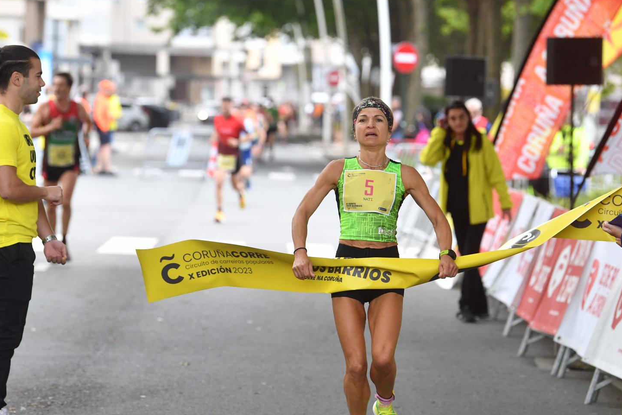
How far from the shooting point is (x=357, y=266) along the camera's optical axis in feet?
39.5

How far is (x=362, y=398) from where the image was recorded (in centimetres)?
1210

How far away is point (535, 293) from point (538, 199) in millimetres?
2782

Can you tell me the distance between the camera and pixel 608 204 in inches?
506

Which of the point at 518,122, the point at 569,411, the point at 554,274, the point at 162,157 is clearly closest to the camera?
the point at 569,411

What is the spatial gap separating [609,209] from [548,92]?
1659 cm

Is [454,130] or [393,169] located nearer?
[393,169]

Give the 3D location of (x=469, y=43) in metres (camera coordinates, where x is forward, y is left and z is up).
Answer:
(56.44, -3.65, 3.77)

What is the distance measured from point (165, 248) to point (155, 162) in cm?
5412

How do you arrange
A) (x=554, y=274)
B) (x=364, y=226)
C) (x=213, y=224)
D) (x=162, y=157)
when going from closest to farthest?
(x=364, y=226) → (x=554, y=274) → (x=213, y=224) → (x=162, y=157)

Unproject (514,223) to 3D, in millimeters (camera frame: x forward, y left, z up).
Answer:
(23662, -1959, -150)

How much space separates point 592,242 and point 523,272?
11.1ft

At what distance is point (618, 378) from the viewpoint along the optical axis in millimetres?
16469

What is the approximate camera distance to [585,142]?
2264 inches

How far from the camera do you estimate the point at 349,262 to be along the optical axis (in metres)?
12.1

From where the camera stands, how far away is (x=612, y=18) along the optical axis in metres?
28.7

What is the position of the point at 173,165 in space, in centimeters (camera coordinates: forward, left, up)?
(6578, 369, 113)

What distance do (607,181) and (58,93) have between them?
1671cm

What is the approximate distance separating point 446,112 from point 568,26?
23.6 ft

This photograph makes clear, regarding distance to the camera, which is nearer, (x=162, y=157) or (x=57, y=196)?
(x=57, y=196)

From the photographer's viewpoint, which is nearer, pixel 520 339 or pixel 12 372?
pixel 12 372

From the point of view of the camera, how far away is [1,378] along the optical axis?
41.1ft

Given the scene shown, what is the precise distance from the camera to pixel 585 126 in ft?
214
